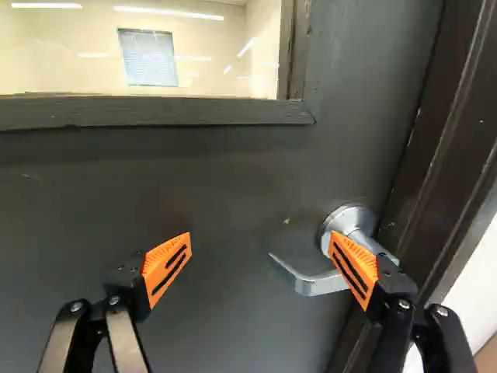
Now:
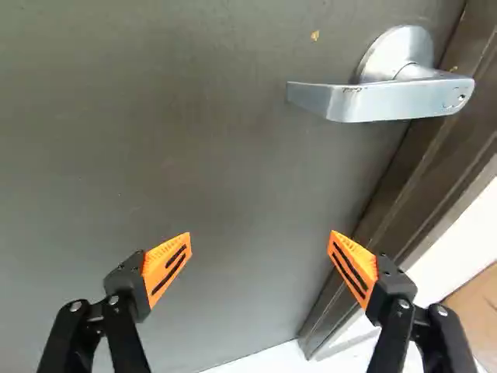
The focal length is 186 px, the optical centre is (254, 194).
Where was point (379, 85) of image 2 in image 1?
[327, 278]
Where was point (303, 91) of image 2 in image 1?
[279, 264]
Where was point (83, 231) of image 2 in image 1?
[99, 355]
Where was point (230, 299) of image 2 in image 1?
out of view
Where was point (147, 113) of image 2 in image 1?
hidden
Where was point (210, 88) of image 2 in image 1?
[214, 257]
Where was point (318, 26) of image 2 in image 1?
[288, 215]
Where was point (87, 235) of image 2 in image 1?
[102, 358]
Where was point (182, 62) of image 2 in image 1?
[195, 247]
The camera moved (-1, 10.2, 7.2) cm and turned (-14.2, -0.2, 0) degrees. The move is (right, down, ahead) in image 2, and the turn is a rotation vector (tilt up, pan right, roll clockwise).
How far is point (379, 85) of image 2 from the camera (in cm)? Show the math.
In image 1: (327, 278)
Lens distortion: small
Without the rotation = (327, 278) rotated by (14.2, 0.2, 0) degrees = (322, 227)
Shift in y = 227 - 85 = 142 px
Pixels from centre = 227 - 194 = 33 px
Depth = (focal length * move down - pixels from centre * move ahead) / shift = (186 * 10.2 - 33 * 7.2) / 142 = (1897.2 - 237.6) / 142 = 1659.6 / 142 = 11.7 cm
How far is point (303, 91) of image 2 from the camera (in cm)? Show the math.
In image 1: (279, 264)
Lens distortion: small
Without the rotation = (279, 264) rotated by (14.2, 0.2, 0) degrees = (278, 215)
Shift in y = 215 - 91 = 124 px
Pixels from centre = 215 - 194 = 21 px
Depth = (focal length * move down - pixels from centre * move ahead) / shift = (186 * 10.2 - 21 * 7.2) / 124 = (1897.2 - 151.2) / 124 = 1746 / 124 = 14.1 cm
